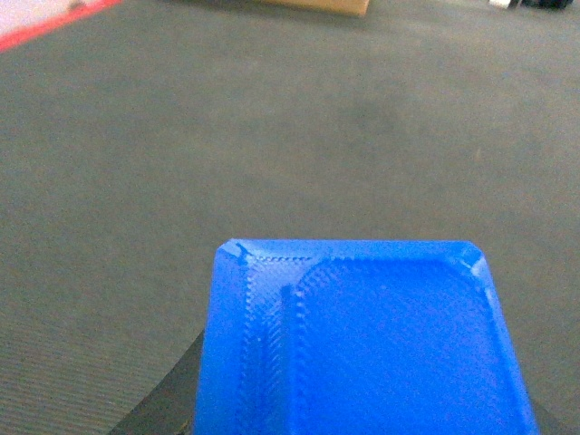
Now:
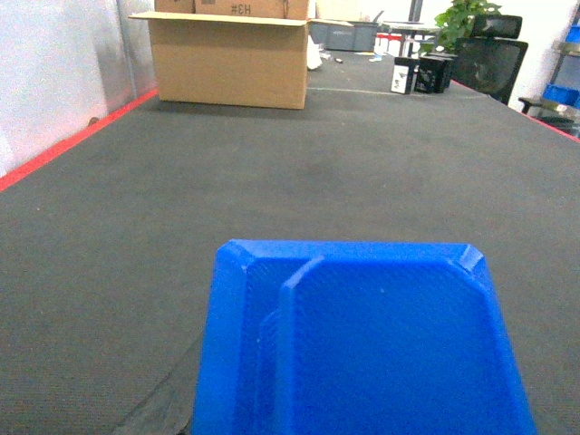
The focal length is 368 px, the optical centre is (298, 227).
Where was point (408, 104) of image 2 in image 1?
[514, 23]
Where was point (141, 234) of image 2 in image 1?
[56, 201]
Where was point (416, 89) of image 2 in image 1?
[525, 2]
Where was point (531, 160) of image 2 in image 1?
out of view
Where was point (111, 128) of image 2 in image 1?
[96, 18]
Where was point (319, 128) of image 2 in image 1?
[382, 45]
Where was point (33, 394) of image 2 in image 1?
out of view
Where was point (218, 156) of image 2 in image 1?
[227, 74]
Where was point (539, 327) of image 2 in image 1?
out of view
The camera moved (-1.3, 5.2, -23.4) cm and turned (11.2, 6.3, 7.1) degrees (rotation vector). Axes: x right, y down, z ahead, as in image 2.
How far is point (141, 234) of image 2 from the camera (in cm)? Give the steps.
Match in image 1: (56, 201)
Lens distortion: small
With the camera's turn undone = (56, 201) rotated by (-11.2, -6.3, -7.1) degrees = (-8, 310)
Shift in x = -8 - 141 = -149 px
Pixels from centre = -8 - 298 = -306 px
Depth = (focal length * move right - pixels from centre * move ahead) / shift = (368 * (-1.3) - (-306) * (-23.4)) / (-149) = (-478.4 - 7160.4) / (-149) = -7638.8 / (-149) = 51.3 cm
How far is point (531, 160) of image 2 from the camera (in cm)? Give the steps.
Match in image 1: out of view, so can't triangulate
Estimated depth ≈ 86.5 cm
